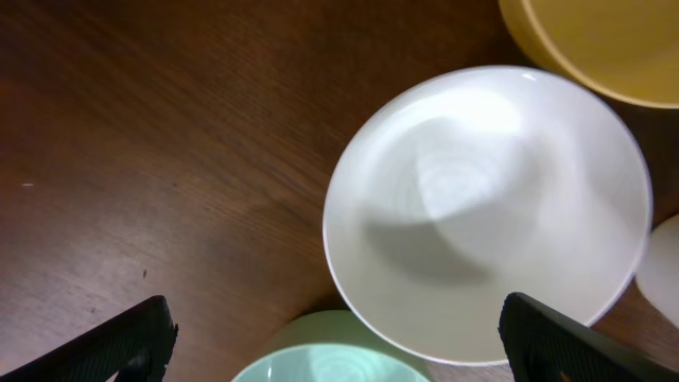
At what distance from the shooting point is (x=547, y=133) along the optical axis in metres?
0.146

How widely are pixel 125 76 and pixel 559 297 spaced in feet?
0.762

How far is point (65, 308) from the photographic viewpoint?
0.212 m

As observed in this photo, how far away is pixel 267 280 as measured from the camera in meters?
0.196

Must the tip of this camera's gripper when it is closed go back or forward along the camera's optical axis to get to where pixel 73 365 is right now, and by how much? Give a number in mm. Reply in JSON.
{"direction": "back", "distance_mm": 34}

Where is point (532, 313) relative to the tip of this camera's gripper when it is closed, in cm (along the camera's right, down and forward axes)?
(4.7, -0.5, -1.3)

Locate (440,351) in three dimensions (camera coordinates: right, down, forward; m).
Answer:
(0.043, 0.068, 0.146)

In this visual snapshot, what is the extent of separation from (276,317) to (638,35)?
227mm

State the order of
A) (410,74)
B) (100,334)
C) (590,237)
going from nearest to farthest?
1. (100,334)
2. (590,237)
3. (410,74)

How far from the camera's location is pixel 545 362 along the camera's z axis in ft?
0.259

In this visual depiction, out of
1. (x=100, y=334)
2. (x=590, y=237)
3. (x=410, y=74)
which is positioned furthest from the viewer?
(x=410, y=74)

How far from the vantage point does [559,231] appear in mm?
156

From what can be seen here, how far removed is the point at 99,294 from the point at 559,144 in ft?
0.853

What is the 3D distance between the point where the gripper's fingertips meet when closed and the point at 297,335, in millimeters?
80

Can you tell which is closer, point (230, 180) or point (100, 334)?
point (100, 334)

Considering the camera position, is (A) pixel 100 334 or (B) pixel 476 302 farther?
(B) pixel 476 302

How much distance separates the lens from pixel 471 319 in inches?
6.38

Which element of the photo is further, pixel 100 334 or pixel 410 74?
pixel 410 74

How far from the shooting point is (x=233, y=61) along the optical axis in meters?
0.170

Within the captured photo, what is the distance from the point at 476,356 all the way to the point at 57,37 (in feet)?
0.826

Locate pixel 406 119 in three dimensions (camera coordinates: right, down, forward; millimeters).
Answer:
(31, -35, 165)

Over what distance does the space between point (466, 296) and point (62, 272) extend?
9.24 inches

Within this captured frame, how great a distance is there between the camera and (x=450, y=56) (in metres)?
0.161

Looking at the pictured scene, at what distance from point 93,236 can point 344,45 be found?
178 mm

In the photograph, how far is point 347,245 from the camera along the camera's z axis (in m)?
0.162

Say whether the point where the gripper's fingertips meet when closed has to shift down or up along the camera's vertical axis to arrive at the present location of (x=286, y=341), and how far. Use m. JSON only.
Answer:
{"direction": "down", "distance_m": 0.037}

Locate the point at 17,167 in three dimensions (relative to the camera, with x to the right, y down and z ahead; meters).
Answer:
(-0.182, -0.014, 0.192)
